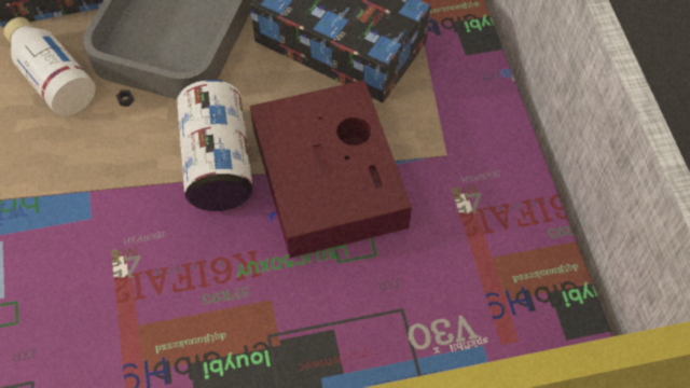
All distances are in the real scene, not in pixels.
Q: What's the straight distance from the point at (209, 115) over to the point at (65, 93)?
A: 16.6 cm
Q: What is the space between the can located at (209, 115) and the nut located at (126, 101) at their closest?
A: 6.3 cm
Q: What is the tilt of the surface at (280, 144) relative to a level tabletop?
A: 0 deg
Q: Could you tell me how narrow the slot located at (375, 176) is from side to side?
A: 0.8 cm
